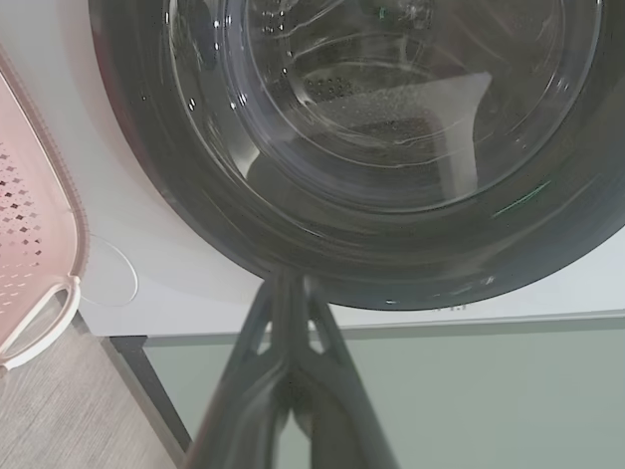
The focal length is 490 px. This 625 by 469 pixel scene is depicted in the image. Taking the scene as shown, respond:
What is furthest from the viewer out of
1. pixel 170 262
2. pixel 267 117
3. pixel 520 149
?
pixel 170 262

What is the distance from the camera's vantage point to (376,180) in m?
0.506

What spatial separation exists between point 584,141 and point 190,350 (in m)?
0.542

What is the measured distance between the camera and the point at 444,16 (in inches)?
17.12

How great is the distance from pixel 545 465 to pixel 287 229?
21.55 inches

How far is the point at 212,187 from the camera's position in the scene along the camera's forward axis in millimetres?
474

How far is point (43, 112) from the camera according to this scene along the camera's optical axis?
1.650 ft

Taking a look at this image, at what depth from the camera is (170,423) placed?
814 mm

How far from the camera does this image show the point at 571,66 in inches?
15.98

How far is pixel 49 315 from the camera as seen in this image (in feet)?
1.488

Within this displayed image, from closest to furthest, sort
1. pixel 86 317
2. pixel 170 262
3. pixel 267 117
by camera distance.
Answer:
pixel 267 117 < pixel 170 262 < pixel 86 317

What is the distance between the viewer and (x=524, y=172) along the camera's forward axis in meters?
0.442

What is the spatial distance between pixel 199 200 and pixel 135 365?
428 mm

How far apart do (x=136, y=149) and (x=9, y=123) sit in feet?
0.429

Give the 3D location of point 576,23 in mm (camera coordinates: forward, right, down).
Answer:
(395, 210, -168)

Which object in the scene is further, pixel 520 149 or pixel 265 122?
pixel 265 122

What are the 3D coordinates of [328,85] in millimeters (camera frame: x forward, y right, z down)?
(482, 16, -144)

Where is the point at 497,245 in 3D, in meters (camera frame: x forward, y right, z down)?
(0.470, 0.177, 0.010)

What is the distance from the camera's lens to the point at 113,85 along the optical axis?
1.418ft

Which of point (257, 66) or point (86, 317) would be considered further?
point (86, 317)

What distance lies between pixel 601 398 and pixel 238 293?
1.574 ft

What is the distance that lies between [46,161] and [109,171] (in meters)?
0.065
